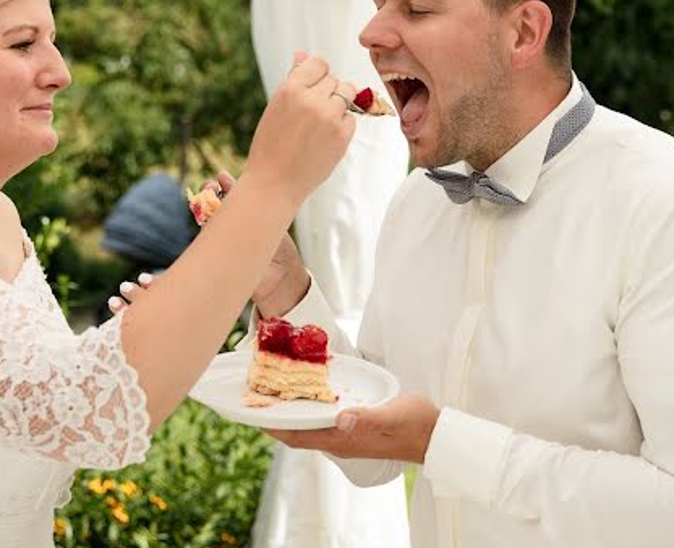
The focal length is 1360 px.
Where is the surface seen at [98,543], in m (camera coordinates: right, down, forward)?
(-0.87, 0.98, 4.92)

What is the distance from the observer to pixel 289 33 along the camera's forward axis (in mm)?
4215

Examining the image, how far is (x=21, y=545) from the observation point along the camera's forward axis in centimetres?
231

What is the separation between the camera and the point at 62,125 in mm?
15933

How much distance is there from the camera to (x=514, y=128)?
2.39 m

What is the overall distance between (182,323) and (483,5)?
2.77 ft

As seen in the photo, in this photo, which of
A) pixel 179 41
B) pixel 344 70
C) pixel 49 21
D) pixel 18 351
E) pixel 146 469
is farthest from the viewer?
pixel 179 41

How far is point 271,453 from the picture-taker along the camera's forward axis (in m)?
5.45

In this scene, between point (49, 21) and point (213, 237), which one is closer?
point (213, 237)

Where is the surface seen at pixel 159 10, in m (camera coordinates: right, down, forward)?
(-2.11, -3.13, 15.99)

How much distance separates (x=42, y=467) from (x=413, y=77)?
36.6 inches

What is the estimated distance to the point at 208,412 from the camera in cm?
555

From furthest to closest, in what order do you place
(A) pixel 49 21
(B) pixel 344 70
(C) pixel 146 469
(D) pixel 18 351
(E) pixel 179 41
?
(E) pixel 179 41, (C) pixel 146 469, (B) pixel 344 70, (A) pixel 49 21, (D) pixel 18 351

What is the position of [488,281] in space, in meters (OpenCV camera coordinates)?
(0.26, 0.01, 2.34)

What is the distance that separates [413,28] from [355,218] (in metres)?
1.86

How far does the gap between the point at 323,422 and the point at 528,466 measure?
1.04ft

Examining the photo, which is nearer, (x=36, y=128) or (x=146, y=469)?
(x=36, y=128)

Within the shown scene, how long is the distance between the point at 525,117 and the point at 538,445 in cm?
63

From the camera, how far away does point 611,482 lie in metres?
2.01

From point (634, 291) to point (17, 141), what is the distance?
40.1 inches

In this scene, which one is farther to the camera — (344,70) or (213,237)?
(344,70)

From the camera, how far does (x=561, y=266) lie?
222 centimetres

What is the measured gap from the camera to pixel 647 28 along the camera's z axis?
40.6 ft
